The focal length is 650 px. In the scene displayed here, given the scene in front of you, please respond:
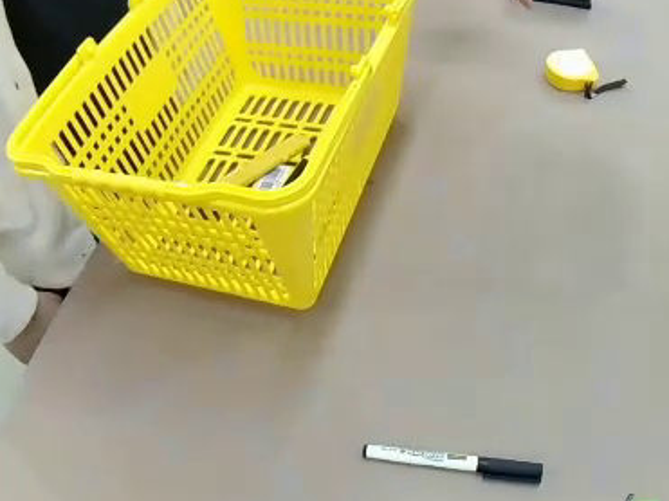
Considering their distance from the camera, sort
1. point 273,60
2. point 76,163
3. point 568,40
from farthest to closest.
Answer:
point 568,40 > point 273,60 > point 76,163

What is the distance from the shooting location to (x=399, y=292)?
56.9cm

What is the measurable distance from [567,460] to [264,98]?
511 mm

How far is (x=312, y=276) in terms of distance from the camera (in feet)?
1.701

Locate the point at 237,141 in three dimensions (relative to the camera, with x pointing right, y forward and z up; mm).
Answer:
(-107, 702, 119)

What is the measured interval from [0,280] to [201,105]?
0.910 ft

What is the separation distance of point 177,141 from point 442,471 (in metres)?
0.415

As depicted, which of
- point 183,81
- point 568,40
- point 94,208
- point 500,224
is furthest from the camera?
point 568,40

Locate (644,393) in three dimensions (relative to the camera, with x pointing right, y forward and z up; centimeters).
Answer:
(25.3, 48.3, -11.5)

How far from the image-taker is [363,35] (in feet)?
2.165

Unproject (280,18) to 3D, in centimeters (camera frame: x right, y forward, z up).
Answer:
(-6.3, 68.1, 25.2)

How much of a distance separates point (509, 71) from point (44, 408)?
619 mm

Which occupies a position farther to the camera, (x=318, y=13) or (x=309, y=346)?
(x=318, y=13)

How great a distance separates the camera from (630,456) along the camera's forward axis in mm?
453

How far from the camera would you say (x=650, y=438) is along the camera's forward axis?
0.459m

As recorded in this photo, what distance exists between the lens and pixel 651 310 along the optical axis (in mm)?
529

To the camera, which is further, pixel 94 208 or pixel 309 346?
pixel 309 346

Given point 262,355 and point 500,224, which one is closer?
point 262,355

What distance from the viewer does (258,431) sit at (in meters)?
0.506

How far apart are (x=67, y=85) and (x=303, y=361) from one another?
1.006 ft

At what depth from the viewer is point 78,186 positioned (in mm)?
452

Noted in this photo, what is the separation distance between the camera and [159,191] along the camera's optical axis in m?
0.417

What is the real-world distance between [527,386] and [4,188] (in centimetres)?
54.2
